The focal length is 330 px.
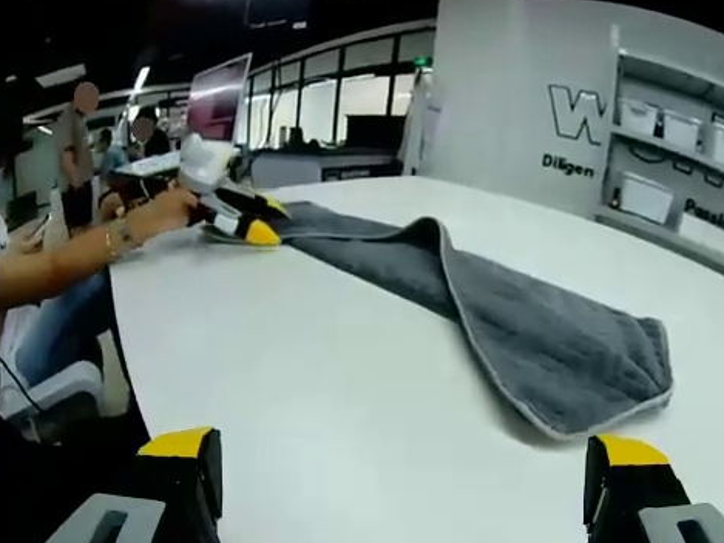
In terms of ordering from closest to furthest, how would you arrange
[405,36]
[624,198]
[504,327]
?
[504,327] < [624,198] < [405,36]

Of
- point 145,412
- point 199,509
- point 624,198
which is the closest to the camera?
point 199,509

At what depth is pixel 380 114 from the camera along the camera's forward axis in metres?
3.976

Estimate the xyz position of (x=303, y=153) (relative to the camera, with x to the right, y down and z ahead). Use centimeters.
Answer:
(-49.8, -97.7, 256.1)

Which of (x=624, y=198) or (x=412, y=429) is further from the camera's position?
(x=624, y=198)

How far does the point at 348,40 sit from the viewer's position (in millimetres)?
3812

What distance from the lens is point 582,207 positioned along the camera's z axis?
2.191 m

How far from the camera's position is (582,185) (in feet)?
7.048

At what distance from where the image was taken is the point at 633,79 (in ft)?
5.022

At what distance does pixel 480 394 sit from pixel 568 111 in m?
2.808

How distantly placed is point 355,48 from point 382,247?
482.2 cm

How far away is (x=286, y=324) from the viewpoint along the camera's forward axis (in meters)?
0.291

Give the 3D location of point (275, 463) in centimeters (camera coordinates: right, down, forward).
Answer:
(-5.2, 10.7, 15.7)

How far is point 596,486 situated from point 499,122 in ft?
9.754

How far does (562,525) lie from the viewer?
0.109 meters

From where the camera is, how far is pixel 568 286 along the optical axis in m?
0.396

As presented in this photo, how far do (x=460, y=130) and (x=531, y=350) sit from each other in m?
2.869

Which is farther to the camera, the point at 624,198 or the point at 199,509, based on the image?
the point at 624,198

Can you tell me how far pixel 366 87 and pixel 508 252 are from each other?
14.400 feet

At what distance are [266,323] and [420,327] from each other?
14.3 centimetres

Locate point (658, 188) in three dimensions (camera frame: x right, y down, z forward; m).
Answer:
(1.930, -0.595, 1.443)

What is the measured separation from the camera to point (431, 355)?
0.258 m
